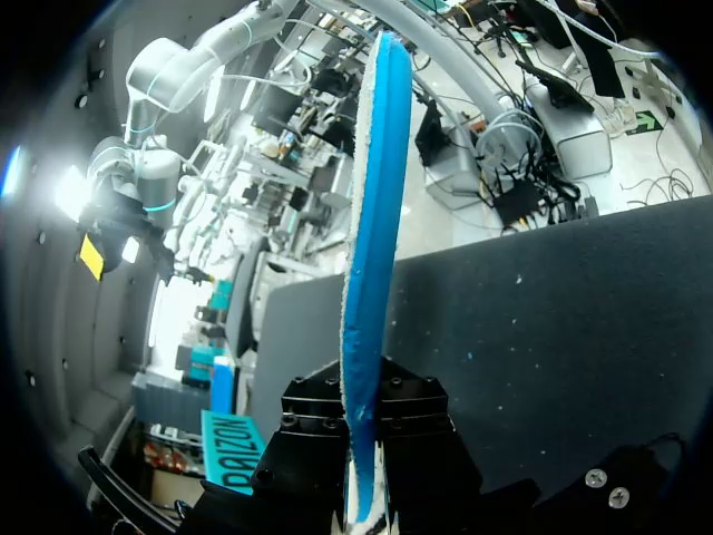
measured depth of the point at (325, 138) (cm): 182
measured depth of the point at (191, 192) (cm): 104
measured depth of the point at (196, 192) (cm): 107
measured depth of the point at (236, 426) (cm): 47
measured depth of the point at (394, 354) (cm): 21
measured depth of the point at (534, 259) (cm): 13
